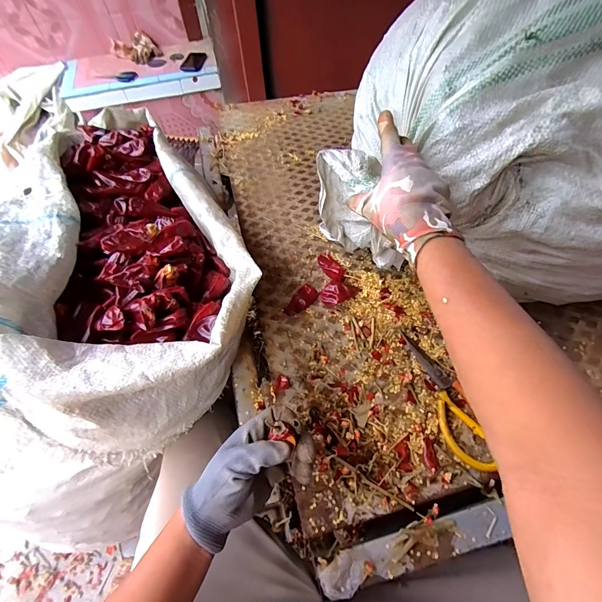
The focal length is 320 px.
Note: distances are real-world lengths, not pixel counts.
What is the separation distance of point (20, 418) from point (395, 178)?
496 mm

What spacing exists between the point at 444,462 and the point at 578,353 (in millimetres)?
254

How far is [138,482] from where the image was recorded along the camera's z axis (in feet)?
1.695

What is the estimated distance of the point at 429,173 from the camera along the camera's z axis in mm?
312

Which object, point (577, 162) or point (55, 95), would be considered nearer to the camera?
point (577, 162)

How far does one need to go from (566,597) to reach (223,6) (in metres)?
1.314

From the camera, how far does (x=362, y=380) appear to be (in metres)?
0.432

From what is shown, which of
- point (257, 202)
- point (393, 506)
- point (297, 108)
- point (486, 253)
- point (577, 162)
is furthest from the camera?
point (297, 108)

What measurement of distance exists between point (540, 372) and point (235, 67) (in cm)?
126.8

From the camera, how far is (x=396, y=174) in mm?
306

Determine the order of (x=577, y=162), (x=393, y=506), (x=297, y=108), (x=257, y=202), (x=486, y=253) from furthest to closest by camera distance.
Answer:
(x=297, y=108), (x=257, y=202), (x=486, y=253), (x=393, y=506), (x=577, y=162)

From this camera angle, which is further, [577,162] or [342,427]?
[342,427]

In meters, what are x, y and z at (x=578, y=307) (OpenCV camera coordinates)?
(0.417, 0.010, 0.488)

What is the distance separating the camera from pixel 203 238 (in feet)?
1.764

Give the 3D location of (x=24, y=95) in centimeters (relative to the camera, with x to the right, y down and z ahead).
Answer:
(-95.8, -71.2, 112.3)

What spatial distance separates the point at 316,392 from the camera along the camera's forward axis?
1.394 ft

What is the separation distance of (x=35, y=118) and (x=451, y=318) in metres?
1.627

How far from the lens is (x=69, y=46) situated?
112.4cm

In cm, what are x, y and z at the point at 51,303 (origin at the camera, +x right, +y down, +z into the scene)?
(-28.2, 0.3, 36.6)

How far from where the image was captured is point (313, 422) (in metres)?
0.393

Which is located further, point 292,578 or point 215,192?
point 215,192

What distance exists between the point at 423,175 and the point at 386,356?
0.240 meters

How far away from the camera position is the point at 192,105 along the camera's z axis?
4.203 feet
